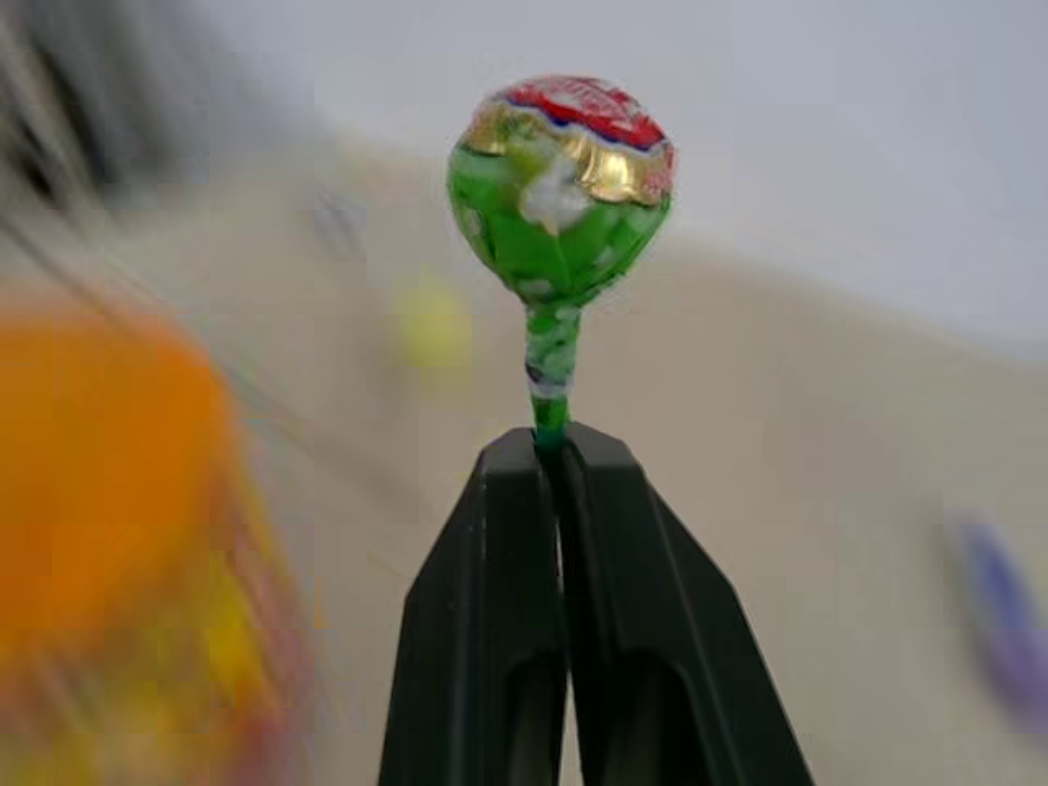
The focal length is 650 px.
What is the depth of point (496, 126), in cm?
8.2
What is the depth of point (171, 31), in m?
0.82
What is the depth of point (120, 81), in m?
0.88
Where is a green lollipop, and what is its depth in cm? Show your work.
Position in the image: (564, 189)
Opposite edges: (449, 199), (615, 281)
Apparent size = √((615 - 449)² + (281 - 199)²) = 185 px
True size ≈ 2.4 cm
Depth = focal length · true size / apparent size = 650 · 2.4 / 185 = 8.4 cm
